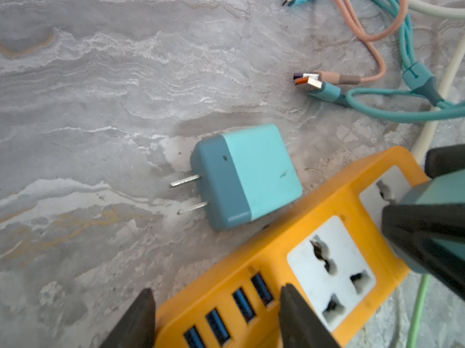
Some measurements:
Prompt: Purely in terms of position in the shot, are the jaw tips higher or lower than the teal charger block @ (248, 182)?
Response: lower

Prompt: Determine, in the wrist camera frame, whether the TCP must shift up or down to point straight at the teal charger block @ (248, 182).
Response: up

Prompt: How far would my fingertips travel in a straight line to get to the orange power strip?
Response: 1.0 cm

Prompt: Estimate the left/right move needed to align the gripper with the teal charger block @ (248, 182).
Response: right by 1.4 cm

